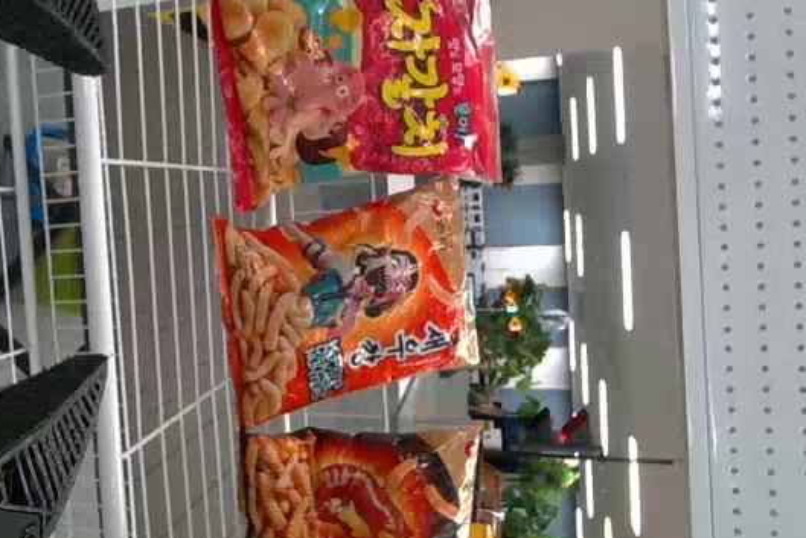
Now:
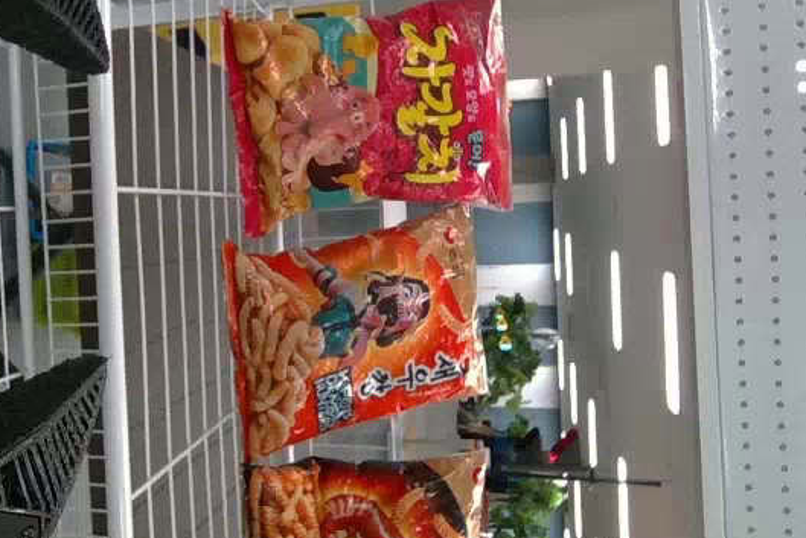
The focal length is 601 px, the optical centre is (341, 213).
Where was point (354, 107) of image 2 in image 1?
[339, 81]
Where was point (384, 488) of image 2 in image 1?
[378, 459]
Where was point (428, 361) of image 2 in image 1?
[418, 332]
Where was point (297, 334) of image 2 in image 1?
[286, 305]
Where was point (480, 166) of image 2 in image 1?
[467, 139]
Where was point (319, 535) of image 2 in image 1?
[313, 503]
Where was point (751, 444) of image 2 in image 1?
[737, 409]
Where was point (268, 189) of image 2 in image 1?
[257, 164]
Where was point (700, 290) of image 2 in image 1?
[686, 258]
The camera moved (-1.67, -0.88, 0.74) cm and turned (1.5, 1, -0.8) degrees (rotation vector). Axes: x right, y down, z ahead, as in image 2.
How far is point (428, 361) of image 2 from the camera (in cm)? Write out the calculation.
Match in image 1: (418, 332)
Lens distortion: small
Without the rotation = (418, 332) rotated by (-1.5, -1, 0.8) degrees = (406, 349)
Parallax in x = 406 - 428 = -22 px
Pixels from centre = 406 - 341 = 65 px
Depth = (focal length * move right - pixels from centre * move ahead) / parallax = (601 * (-1.67) - 65 * 0.74) / (-22) = (-1003.67 - 48.1) / (-22) = -1051.77 / (-22) = 47.8 cm
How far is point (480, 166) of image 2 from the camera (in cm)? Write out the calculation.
Match in image 1: (467, 139)
Lens distortion: small
Without the rotation = (467, 139) rotated by (-1.5, -1, 0.8) degrees = (457, 157)
Parallax in x = 457 - 480 = -23 px
Pixels from centre = 457 - 341 = 116 px
Depth = (focal length * move right - pixels from centre * move ahead) / parallax = (601 * (-1.67) - 116 * 0.74) / (-23) = (-1003.67 - 85.84) / (-23) = -1089.51 / (-23) = 47.4 cm
